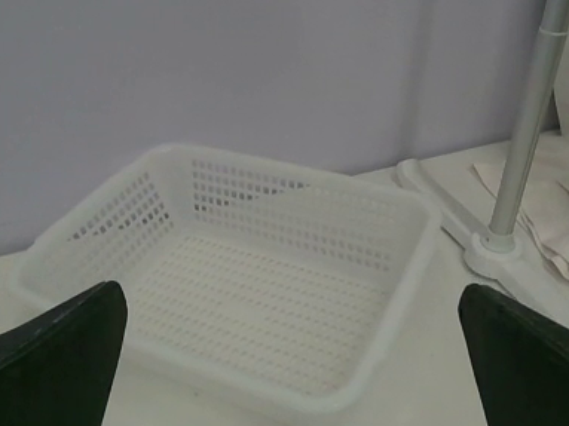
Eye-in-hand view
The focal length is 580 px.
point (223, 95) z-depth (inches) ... 26
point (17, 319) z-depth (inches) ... 25
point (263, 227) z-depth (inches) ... 26
